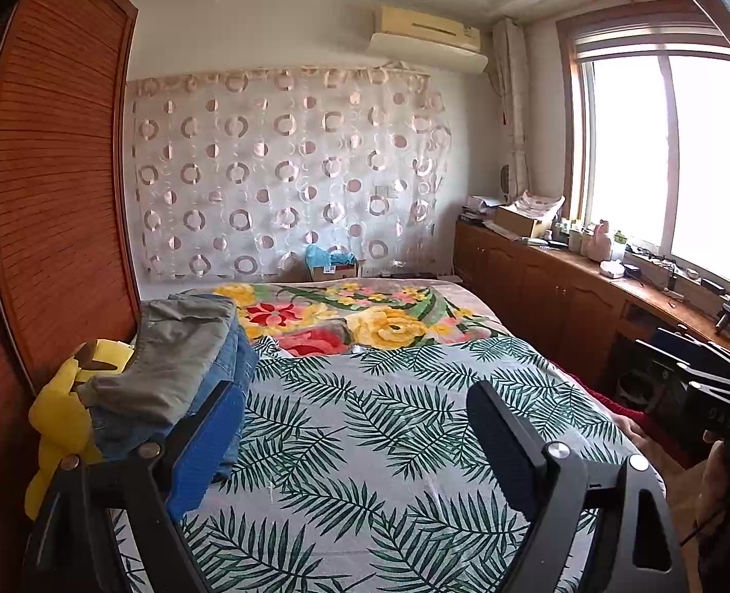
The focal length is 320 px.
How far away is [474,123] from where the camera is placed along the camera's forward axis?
197.9cm

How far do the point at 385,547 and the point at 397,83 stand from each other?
2265mm

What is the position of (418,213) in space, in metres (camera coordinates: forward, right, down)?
(2.131, 0.369, -0.571)

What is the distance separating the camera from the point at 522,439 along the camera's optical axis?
2.91 inches

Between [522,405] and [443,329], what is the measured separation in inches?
30.24

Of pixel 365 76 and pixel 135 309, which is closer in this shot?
pixel 135 309

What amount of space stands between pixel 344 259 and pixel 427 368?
162.7cm

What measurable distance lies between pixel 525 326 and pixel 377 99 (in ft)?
5.51

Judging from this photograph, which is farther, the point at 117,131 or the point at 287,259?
the point at 287,259

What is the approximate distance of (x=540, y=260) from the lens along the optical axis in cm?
149.3

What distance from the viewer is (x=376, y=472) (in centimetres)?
30.7

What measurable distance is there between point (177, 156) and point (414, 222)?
166.0 cm

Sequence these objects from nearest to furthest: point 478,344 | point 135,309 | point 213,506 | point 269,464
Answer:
point 213,506, point 269,464, point 478,344, point 135,309

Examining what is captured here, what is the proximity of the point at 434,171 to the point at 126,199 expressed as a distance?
2118 millimetres

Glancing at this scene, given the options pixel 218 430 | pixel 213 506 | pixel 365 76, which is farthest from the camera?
pixel 365 76

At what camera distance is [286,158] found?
1816 millimetres

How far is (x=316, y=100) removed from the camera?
1712 mm

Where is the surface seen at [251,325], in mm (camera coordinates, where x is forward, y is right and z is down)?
(1112, -415, 106)

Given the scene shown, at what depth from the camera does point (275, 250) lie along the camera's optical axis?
202.1 cm

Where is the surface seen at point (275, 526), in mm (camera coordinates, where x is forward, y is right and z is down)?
(232, -83, 217)

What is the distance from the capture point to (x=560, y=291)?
1.38m

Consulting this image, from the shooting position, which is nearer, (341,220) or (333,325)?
(333,325)

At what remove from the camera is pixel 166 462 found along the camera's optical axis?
62 mm
